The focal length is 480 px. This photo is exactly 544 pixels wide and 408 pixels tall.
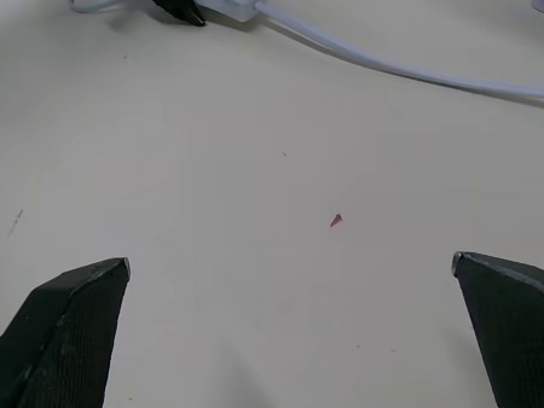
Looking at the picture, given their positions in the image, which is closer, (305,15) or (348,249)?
(348,249)

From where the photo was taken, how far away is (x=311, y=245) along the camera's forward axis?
0.193m

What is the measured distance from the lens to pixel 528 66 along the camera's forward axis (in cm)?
23.2

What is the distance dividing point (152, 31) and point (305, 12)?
10.1 centimetres

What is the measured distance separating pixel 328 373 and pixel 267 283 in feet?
0.140

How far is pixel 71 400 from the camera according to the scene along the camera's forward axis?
6.7cm

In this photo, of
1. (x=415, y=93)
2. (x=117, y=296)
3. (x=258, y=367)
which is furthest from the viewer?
(x=415, y=93)

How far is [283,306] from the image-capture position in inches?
7.05

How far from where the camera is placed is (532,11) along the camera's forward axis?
257mm

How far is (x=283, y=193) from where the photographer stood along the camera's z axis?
8.36 inches

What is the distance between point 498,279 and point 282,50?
218 millimetres

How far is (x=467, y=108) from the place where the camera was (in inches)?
8.85

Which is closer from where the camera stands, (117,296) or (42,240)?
(117,296)

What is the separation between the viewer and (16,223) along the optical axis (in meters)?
0.232

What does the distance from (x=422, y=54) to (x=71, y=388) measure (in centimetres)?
23.2

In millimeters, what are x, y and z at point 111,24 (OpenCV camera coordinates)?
(-111, -125, 330)

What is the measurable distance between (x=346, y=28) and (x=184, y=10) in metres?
0.103

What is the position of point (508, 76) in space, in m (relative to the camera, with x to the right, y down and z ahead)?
(0.110, -0.059, 0.231)

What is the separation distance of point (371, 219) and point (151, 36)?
0.665 feet

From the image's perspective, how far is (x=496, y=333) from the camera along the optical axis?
8.7cm

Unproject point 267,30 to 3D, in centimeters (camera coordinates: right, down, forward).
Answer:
(-0.3, -10.4, 29.1)

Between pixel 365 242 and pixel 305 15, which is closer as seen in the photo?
pixel 365 242

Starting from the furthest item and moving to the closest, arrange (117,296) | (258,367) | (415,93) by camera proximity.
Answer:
(415,93) → (258,367) → (117,296)
